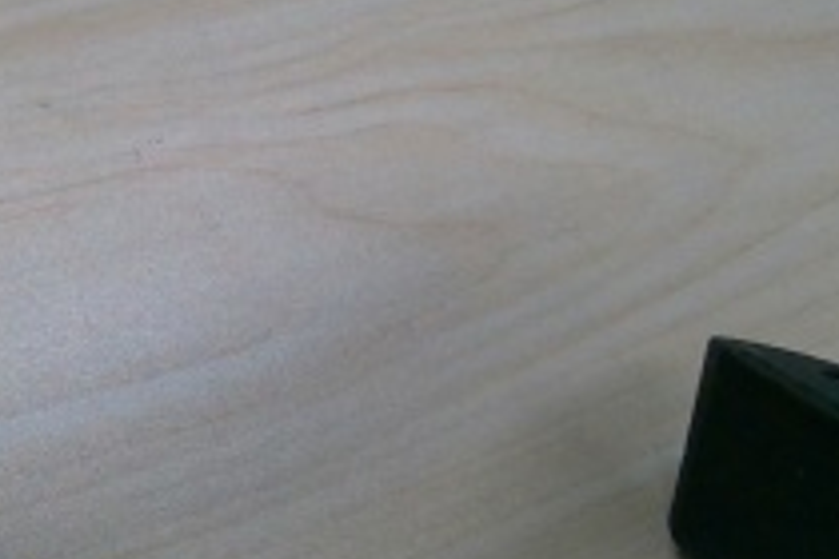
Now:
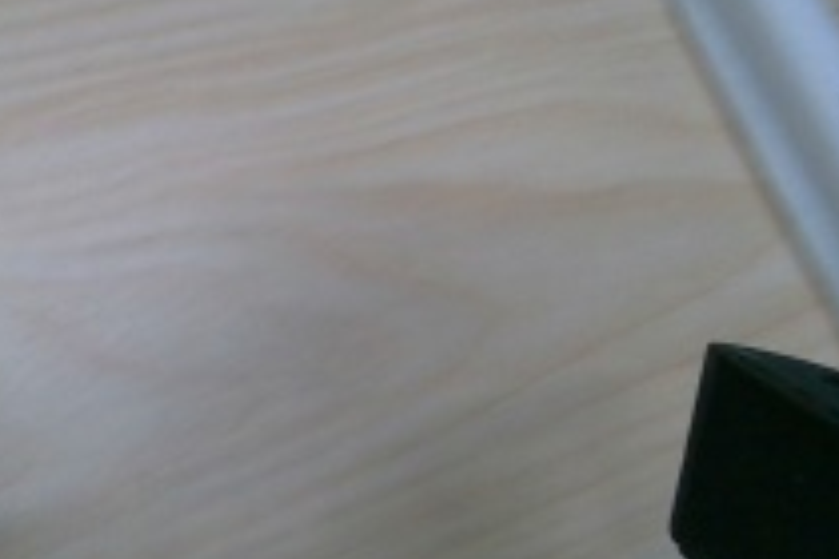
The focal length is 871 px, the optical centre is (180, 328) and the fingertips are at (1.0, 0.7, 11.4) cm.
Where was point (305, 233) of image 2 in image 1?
[528, 86]
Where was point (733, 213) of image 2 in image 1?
out of view
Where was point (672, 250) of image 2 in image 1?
out of view
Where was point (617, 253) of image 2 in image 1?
out of view
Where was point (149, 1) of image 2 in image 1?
out of view
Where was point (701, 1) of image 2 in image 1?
out of view
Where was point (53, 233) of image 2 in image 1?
[270, 96]
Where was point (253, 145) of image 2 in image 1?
[461, 5]
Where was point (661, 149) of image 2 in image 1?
out of view
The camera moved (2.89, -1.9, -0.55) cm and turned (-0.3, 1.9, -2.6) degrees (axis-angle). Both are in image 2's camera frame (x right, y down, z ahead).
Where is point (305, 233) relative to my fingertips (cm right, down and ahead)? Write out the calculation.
Same point in image 1: (528, 86)
Lens distortion: small
With the camera's turn undone = (528, 86) rotated by (0.3, -1.9, 2.6) degrees = (506, 99)
Parallax in x = 506 - 305 = 201 px
Pixels from centre = 506 - 180 = 326 px
Depth = (focal length × move right - pixels from centre × move ahead) / parallax = (871 × 2.89 - 326 × (-0.55)) / 201 = (2517.19 - (-179.3)) / 201 = 2696.49 / 201 = 13.4 cm
Right of the camera = (x - centre x) × depth / focal length = (305 - 180) × 13.4 / 871 = 1.9 cm
Down from the camera = (y - centre y) × depth / focal length = (233 - 328) × 13.4 / 871 = -1.5 cm
From the fingertips = (right, down, depth) - fingertips = (1.9, -1.5, 13.4) - (1.0, 0.7, 11.4) = (0.9, -2.2, 2.0) cm
Would closing now pinch that exact spot? no
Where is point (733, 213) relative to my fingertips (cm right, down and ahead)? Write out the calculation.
Same point in image 1: out of view, so can't triangulate
Depth ≈ 13.5 cm
Right of the camera = (x - centre x) × depth / focal length = (733 - 180) × 13.5 / 871 = 8.6 cm
Down from the camera = (y - centre y) × depth / focal length = (213 - 328) × 13.5 / 871 = -1.8 cm
From the fingertips = (right, down, depth) - fingertips = (8.6, -1.8, 13.5) - (1.0, 0.7, 11.4) = (7.6, -2.5, 2.1) cm
Would closing now pinch that exact spot? no
